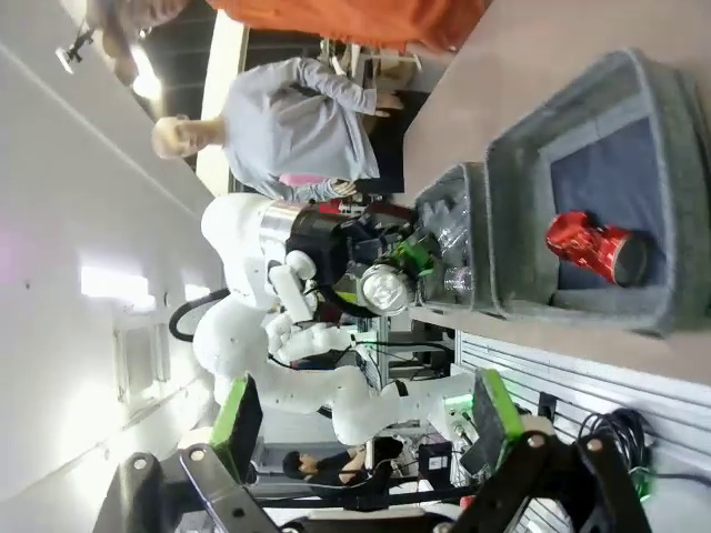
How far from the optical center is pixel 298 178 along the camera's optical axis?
147.9 cm

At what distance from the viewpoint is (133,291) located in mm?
2848

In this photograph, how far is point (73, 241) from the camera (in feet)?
6.624

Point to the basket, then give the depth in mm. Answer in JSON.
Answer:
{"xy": [577, 111], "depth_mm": 353}

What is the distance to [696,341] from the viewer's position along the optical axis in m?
0.253

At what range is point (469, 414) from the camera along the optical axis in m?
1.027

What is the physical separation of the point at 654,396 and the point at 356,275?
17.84 inches

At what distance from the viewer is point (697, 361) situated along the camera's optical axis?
25.0 centimetres

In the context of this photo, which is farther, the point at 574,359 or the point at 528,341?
the point at 574,359

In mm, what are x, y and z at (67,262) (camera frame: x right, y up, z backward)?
(-1694, 70, -1931)

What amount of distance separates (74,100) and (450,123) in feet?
7.811

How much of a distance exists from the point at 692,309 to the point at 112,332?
2986 millimetres

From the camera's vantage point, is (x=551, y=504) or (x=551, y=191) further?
(x=551, y=504)

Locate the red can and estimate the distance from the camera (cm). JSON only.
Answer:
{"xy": [593, 245], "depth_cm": 33.9}

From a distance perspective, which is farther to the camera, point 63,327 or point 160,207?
point 160,207

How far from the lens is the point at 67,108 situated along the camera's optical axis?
1840mm

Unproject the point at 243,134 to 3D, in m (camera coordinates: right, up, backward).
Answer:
(-0.383, 0.478, -1.283)

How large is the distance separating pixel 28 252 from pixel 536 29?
2.235 meters

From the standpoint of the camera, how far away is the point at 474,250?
1.744 ft
